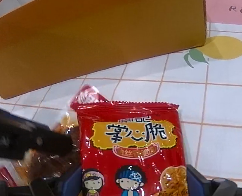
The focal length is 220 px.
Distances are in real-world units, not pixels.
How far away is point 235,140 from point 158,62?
0.127 metres

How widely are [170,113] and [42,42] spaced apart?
162mm

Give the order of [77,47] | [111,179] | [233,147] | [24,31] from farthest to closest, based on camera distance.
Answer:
1. [77,47]
2. [24,31]
3. [233,147]
4. [111,179]

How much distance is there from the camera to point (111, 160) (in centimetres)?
13.3

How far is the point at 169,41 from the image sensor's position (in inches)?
9.79

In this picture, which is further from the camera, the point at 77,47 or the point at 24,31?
the point at 77,47

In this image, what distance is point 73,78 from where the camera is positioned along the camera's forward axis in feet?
0.928

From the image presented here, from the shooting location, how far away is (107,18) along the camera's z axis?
22.1 cm

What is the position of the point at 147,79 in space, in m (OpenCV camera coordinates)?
(0.029, -0.021, 0.245)

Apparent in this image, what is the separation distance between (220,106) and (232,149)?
0.045 metres

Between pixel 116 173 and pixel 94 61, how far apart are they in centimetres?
16.5

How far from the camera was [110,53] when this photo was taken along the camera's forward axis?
25.7 centimetres

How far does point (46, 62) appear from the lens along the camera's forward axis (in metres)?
0.259

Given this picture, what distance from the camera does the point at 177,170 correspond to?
0.125m

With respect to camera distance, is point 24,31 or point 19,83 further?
point 19,83

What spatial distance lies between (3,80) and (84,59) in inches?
4.62

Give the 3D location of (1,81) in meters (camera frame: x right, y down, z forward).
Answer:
(-0.162, -0.025, 0.273)

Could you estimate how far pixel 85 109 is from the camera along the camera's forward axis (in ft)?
0.519

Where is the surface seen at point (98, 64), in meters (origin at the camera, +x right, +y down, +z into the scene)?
(-0.027, -0.040, 0.269)

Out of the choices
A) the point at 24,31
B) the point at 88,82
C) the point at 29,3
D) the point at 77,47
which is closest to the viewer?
the point at 29,3

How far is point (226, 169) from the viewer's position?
158mm

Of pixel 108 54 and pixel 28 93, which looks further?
pixel 28 93

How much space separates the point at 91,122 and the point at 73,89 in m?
0.125
